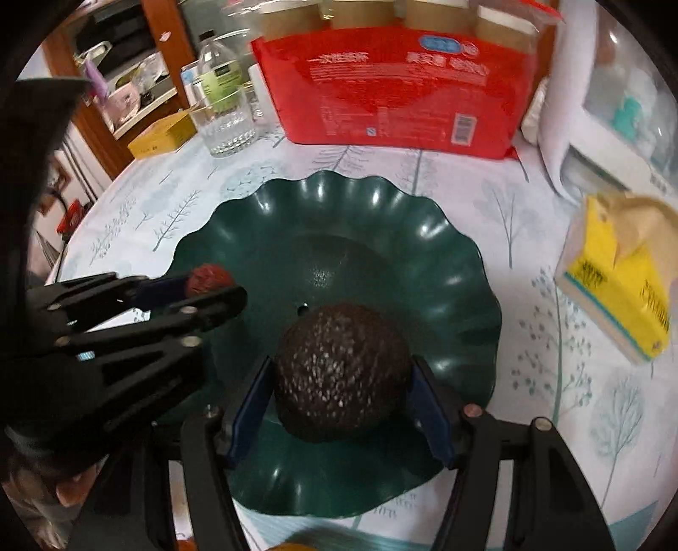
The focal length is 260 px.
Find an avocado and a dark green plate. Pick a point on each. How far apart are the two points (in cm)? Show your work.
Avocado: pixel (342, 362), depth ≈ 9.4 cm
Dark green plate: pixel (326, 237), depth ≈ 19.3 cm
Gap in the image plane ≈ 6.8 cm
Depth gap = 19.3 − 9.4 = 9.9 cm
Distance = √(gap in the image plane² + depth gap²) = √(6.8² + 9.9²) = 12.0 cm
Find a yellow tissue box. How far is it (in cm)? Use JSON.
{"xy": [173, 131], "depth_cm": 33.5}
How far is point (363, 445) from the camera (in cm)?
12.2
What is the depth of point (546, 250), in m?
0.174
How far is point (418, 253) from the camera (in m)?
0.172
